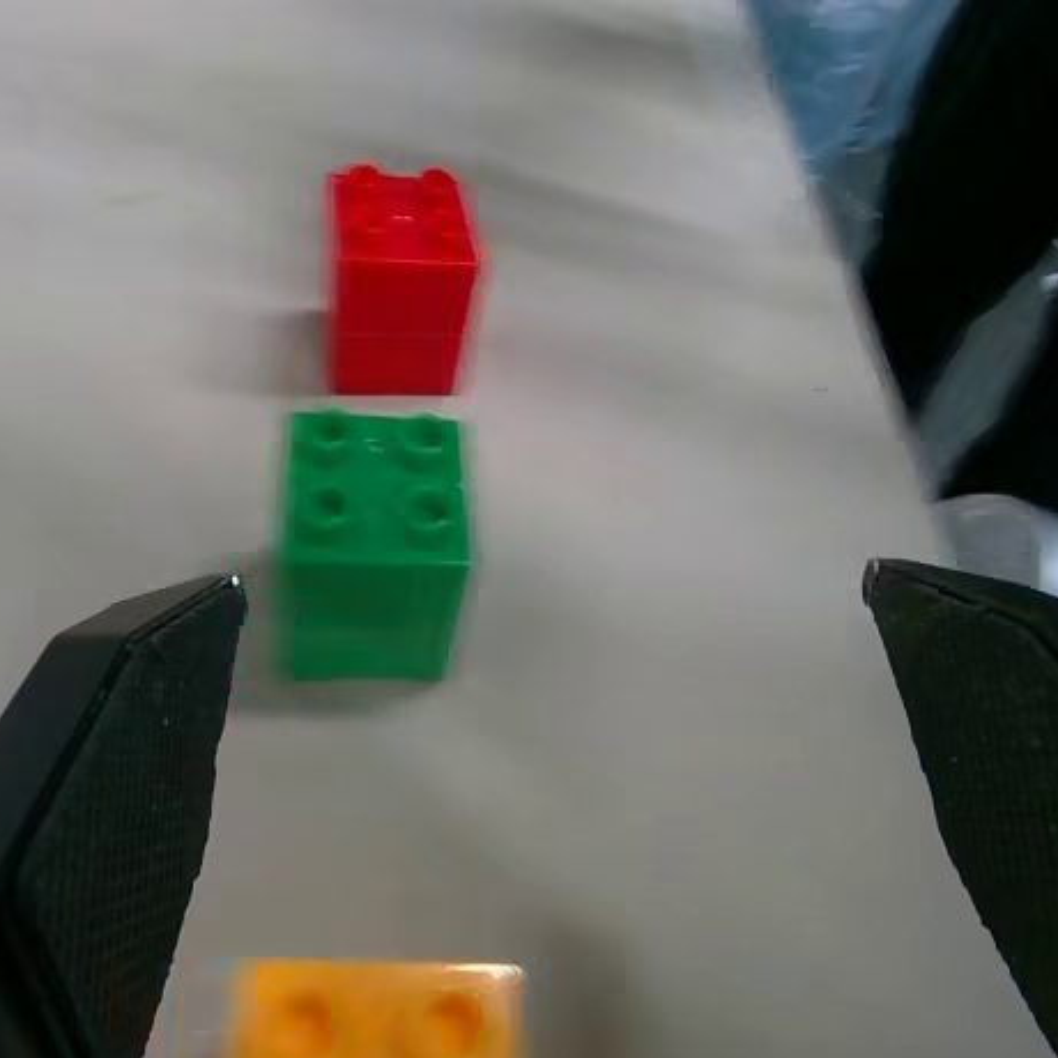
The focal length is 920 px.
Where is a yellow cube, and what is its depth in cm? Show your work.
Position in the image: (332, 1033)
Opposite edges: (235, 1031), (518, 1031)
Apparent span = 518 - 235 = 283 px
Real span ≈ 3.0 cm
Depth = focal length × real span / apparent span = 920 × 3.0 / 283 = 9.8 cm
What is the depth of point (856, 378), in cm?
23.4
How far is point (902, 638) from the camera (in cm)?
9.6
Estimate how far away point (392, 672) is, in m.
0.156
